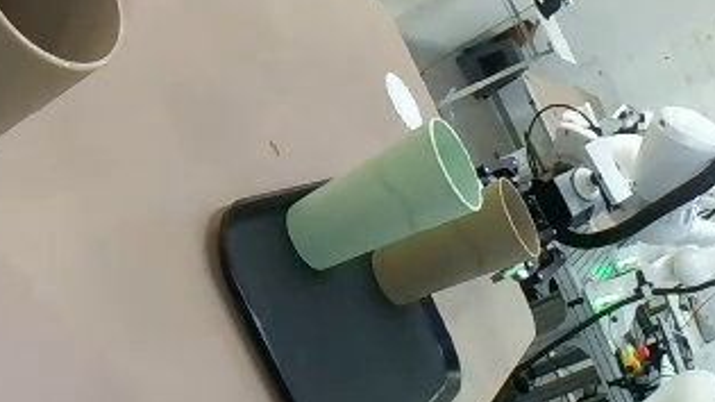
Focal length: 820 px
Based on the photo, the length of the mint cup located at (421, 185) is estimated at 17.0 cm.
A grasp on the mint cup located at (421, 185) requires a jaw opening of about 7.0 cm.
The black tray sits 73.6 cm from the camera.
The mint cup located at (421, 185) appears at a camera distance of 64.6 cm.
